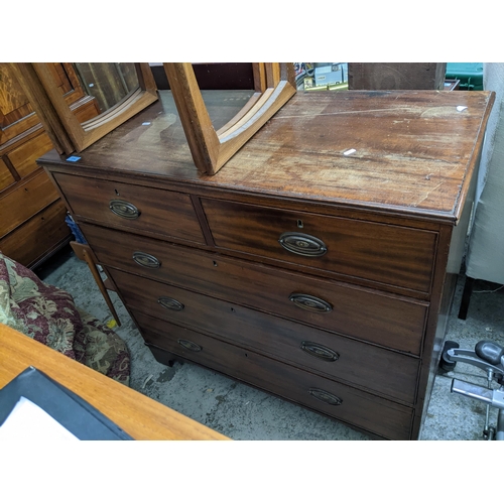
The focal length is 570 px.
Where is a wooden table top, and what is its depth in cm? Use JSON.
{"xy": [318, 148], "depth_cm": 134.4}
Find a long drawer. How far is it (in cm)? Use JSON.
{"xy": [268, 290], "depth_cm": 151.1}
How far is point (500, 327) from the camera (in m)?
2.047
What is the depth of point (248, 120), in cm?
147.3
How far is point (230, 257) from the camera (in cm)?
148.9
